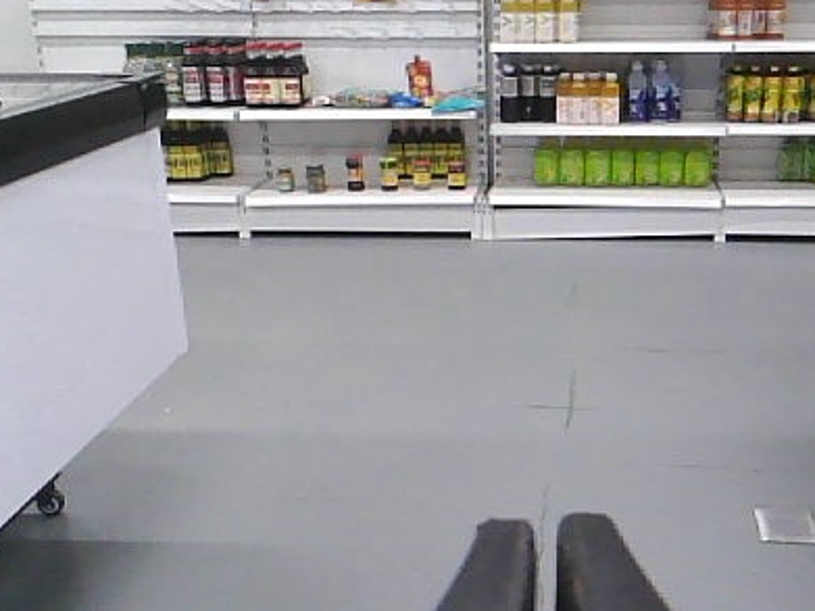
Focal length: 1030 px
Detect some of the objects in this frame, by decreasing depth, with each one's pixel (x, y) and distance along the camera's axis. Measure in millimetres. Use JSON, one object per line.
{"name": "green bottle", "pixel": [545, 155], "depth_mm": 3976}
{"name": "white store shelf", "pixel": [405, 197], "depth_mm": 3929}
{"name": "white store shelf", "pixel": [501, 197], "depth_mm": 3907}

